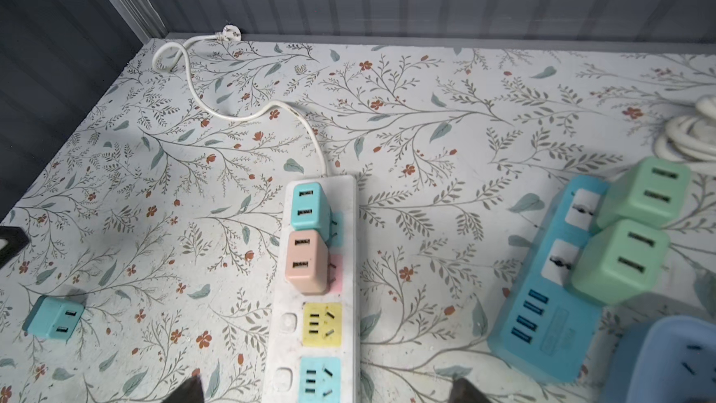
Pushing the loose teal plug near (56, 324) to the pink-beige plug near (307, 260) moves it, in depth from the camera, closer
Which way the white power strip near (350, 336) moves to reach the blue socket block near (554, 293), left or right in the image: right.
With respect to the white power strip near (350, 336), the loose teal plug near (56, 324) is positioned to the left in the frame.
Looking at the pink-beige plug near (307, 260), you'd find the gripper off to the right in this shot.
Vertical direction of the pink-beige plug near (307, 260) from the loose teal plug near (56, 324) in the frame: up
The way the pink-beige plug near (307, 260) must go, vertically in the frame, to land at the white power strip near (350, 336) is down.
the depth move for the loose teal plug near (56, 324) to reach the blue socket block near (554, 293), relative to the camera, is closer
